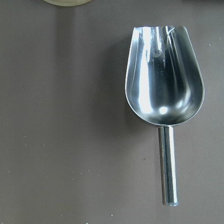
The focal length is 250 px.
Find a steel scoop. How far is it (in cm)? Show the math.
Position in the image: (163, 81)
Edge pixels: (164, 26), (164, 204)
Span in the image = 204 - 26 = 178 px
Actual span ~ 23.2 cm
Depth = focal length * actual span / span in the image = 250 * 23.2 / 178 = 32.6 cm
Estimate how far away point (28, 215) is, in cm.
35.1
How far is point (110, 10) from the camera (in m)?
0.355
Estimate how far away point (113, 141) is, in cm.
35.1
